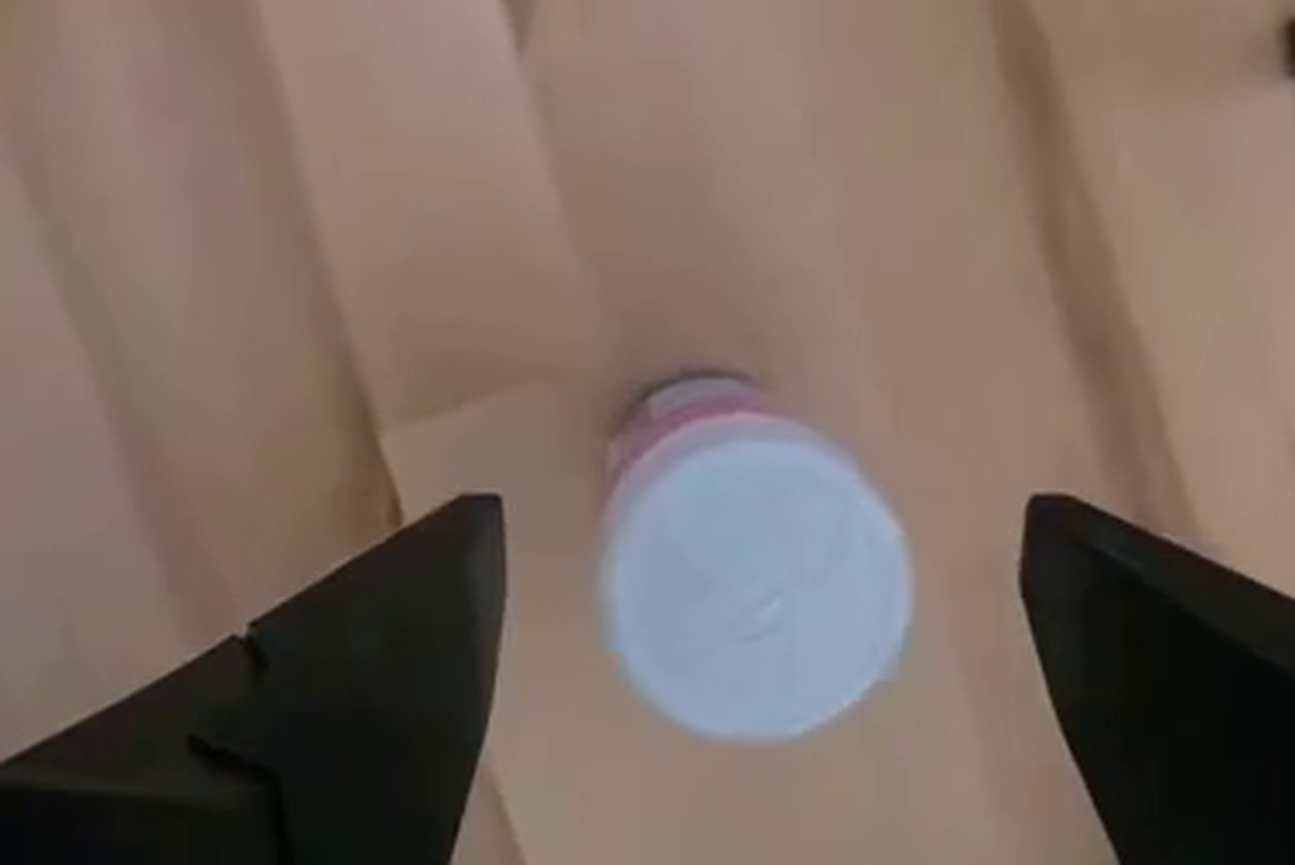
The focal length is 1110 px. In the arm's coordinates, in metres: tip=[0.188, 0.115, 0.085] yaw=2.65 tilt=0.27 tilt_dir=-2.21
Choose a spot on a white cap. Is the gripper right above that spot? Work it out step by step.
White cap: at (760, 589)
Where the gripper would land: (749, 481)
Offset right in the image ≈ 0.001 m
Offset up in the image ≈ -0.013 m
Image right, in the arm's axes = (cos(yaw), sin(yaw)) = (cos(2.65), sin(2.65)) = (-0.882, 0.472)
Image up, in the arm's axes = (-sin(yaw), cos(yaw)) = (-0.472, -0.882)
Move = offset right × image right + offset up × image up = 0.001 × (-0.882, 0.472) + (-0.013) × (-0.472, -0.882) = (0.005, 0.012) m
Target = tip + move = (0.188, 0.115) + (0.005, 0.012) = (0.193, 0.127) m
Distance to move = √(0.005² + 0.012²) = 0.013 m
Lined up (within 0.02 m)? 0.013 < 0.02, so yes
